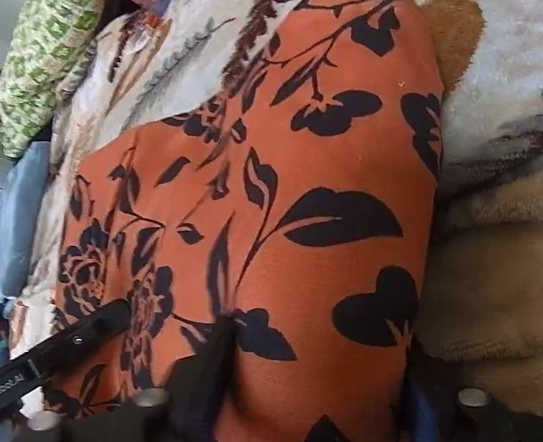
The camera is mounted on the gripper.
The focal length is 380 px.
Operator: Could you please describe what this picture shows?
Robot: A piece of fabric with a dark floral print on an orange background lies on a soft, plush blanket, with dark gripper parts in the foreground and other fabric items at the upper left.
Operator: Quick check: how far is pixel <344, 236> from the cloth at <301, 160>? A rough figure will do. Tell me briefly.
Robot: Somewhere around 3cm.
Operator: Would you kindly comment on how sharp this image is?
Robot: The image is somewhat soft, with the dark gripper parts along the bottom edge looking blurred.
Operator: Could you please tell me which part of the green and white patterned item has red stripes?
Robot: None; it has no red stripes.
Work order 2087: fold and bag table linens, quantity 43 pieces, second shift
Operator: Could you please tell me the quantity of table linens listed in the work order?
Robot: The work order lists 43 pieces of table linens.
